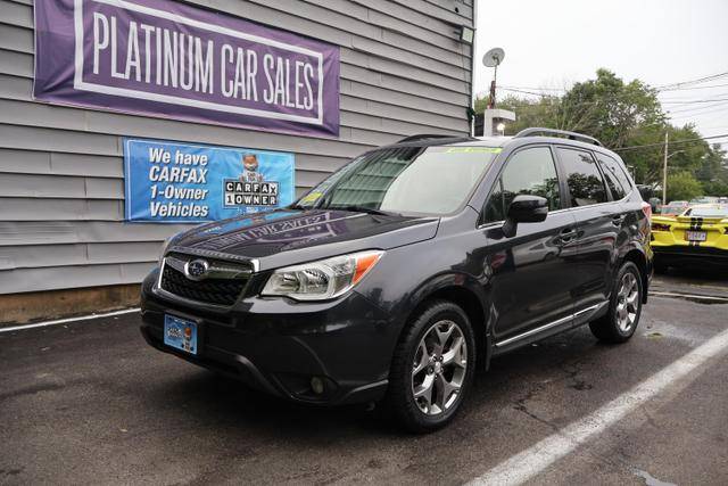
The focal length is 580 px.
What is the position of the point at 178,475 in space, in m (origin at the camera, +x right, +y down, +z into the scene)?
(-0.83, 1.03, 2.55)

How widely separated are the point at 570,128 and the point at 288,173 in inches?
1472

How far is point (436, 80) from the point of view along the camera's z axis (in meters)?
9.56

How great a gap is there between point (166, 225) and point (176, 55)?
1848 millimetres

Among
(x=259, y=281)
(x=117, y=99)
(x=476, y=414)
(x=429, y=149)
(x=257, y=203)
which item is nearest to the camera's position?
(x=259, y=281)

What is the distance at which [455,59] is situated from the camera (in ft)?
32.5

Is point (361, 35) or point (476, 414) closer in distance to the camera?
point (476, 414)

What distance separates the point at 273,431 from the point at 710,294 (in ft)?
22.0

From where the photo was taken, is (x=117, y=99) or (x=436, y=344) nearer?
(x=436, y=344)

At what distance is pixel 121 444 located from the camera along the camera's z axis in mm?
2854

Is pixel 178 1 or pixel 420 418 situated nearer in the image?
pixel 420 418

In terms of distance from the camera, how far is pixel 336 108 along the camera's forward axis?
25.9 ft

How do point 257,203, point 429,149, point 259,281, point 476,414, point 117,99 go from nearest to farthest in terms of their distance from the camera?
point 259,281 → point 476,414 → point 429,149 → point 117,99 → point 257,203

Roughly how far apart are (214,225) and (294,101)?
13.9 ft

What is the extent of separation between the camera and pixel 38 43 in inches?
205

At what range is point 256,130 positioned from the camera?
702 cm

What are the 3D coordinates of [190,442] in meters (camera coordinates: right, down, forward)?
(-0.87, 1.00, 2.88)

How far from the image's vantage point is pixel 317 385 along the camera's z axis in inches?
104

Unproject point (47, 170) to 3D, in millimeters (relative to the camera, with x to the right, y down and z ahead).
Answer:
(-2960, -680, 5379)

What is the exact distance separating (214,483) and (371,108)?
21.9 feet

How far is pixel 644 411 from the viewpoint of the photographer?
341 cm

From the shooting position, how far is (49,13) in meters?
5.27

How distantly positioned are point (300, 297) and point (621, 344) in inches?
136
